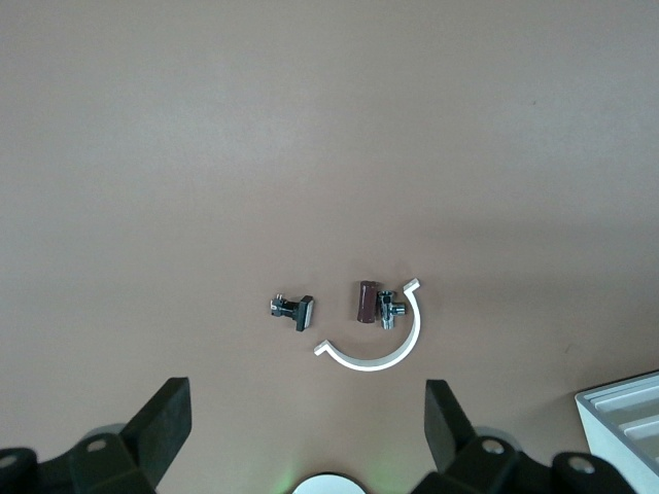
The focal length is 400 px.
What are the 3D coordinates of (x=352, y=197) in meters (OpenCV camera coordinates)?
(0.030, -0.082, 0.602)

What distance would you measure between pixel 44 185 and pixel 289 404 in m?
0.53

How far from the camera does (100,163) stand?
61.1 cm

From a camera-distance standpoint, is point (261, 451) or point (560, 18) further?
point (261, 451)

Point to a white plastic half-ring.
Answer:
[387,363]

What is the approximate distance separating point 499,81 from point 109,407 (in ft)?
2.69

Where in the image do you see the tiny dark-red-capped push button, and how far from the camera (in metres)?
[368,303], 0.608 metres

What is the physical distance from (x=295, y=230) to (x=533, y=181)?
362 mm

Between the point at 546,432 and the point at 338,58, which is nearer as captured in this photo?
the point at 338,58

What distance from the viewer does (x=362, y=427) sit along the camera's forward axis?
0.68m

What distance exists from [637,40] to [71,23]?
796 mm

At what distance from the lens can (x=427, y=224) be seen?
1.981 feet

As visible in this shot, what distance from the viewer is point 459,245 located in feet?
1.99

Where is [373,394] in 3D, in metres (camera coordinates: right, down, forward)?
(0.067, 0.238, 0.662)

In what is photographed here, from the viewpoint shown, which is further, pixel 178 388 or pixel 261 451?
pixel 261 451

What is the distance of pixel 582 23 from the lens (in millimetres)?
540

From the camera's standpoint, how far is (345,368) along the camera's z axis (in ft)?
2.15

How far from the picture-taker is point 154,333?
2.172ft

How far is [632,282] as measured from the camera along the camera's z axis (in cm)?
60.5
